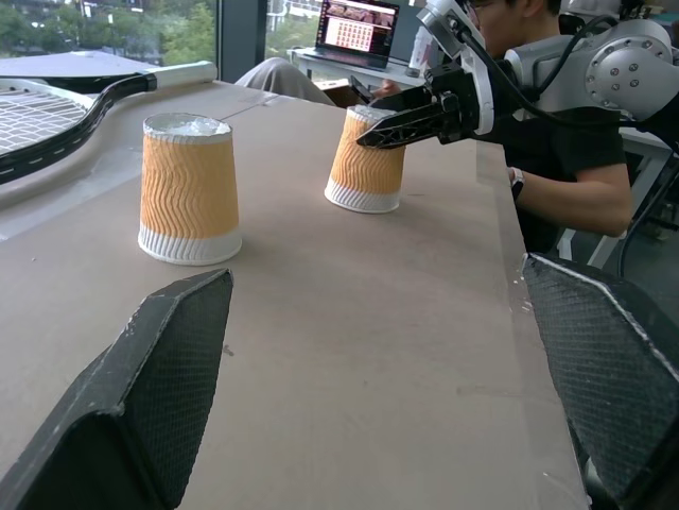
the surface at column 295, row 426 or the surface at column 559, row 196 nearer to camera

surface at column 295, row 426

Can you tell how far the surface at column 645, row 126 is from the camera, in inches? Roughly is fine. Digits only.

13

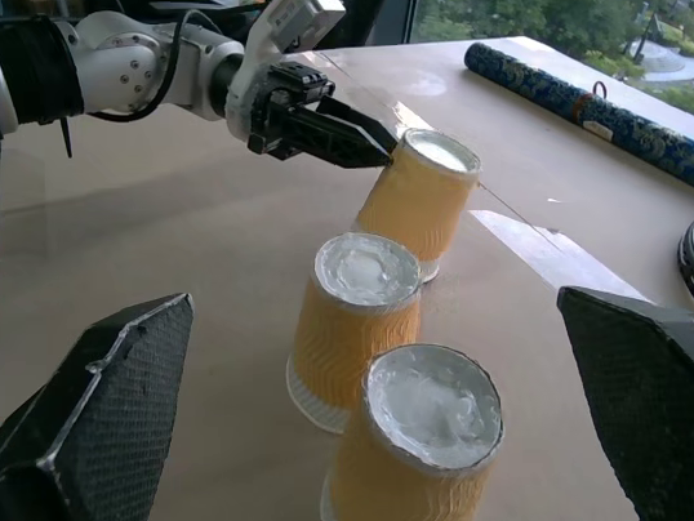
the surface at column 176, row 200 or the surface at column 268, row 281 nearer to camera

surface at column 268, row 281

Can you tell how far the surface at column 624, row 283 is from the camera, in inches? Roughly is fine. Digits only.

15

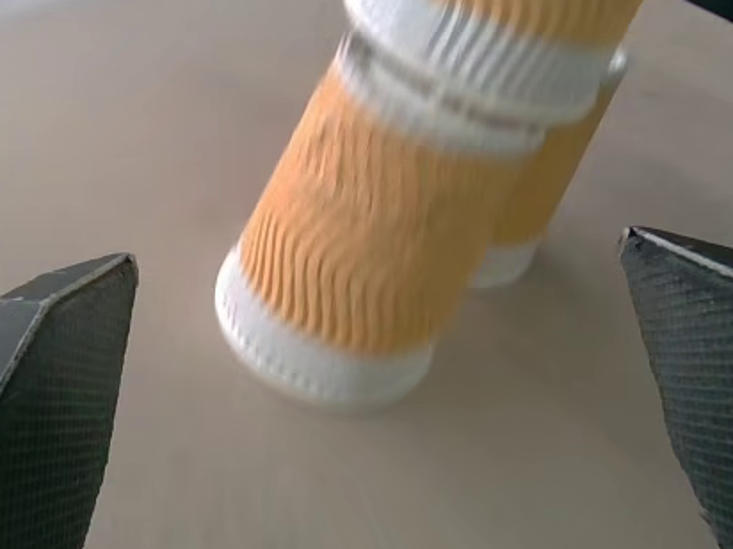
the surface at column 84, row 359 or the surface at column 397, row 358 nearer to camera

surface at column 84, row 359

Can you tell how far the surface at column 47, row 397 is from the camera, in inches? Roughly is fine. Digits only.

3

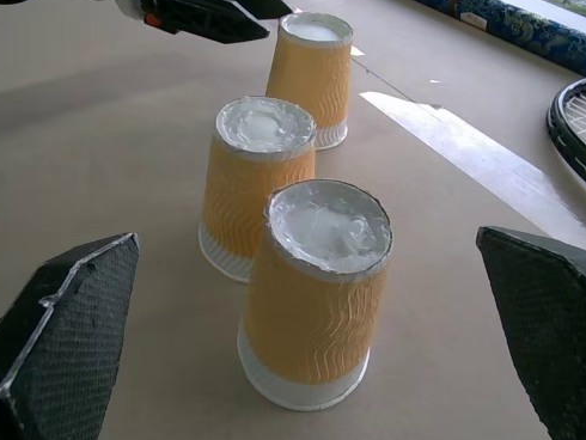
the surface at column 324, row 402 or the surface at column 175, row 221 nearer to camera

surface at column 324, row 402

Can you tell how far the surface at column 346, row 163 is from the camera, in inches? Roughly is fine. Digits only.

14

